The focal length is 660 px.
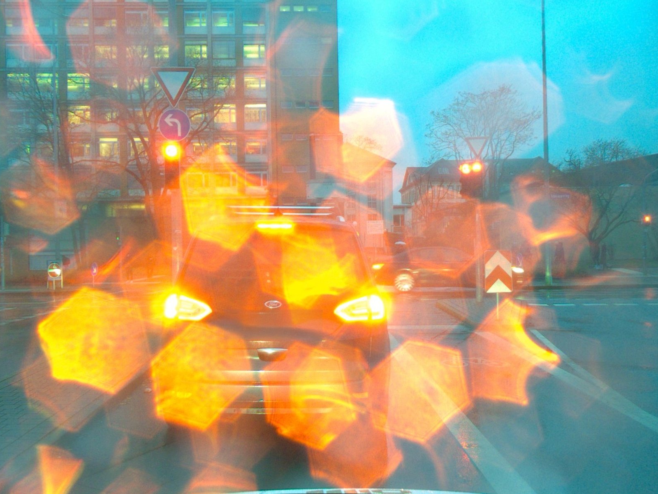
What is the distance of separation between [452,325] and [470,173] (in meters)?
2.77

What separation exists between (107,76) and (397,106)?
6642mm

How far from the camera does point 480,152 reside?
611 inches

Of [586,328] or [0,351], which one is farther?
[0,351]

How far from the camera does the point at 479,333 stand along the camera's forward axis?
40.9 feet

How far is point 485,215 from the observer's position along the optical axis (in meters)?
12.5

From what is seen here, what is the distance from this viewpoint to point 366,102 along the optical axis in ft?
51.1

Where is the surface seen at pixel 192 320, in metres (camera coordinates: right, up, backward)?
(-0.99, -0.51, -4.84)

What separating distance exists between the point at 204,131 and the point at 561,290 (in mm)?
7223

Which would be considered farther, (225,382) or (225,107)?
(225,107)

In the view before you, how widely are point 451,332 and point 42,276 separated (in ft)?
69.6

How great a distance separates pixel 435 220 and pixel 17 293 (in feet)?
70.1

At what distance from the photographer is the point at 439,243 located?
12709 mm

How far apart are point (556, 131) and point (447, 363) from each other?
4.54m

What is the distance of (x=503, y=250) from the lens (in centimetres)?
1246

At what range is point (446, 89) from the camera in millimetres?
15463

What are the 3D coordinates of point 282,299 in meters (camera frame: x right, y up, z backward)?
(-0.33, -0.36, -4.72)

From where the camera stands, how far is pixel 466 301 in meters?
12.5

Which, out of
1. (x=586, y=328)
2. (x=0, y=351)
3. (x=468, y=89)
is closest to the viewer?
(x=586, y=328)

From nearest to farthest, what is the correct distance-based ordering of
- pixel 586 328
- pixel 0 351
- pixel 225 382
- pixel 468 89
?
pixel 225 382, pixel 586 328, pixel 468 89, pixel 0 351

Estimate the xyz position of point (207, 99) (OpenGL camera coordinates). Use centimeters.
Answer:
(-230, 266, -1257)

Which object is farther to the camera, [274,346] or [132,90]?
[132,90]

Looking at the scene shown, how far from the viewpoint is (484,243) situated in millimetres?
12555
